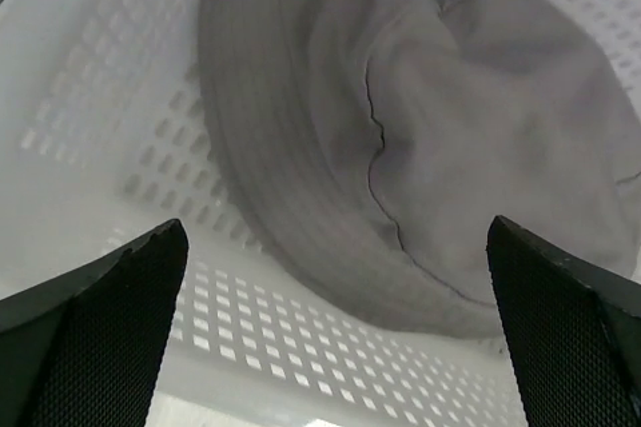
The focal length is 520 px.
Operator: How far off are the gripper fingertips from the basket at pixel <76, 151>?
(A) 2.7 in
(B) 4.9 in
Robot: B
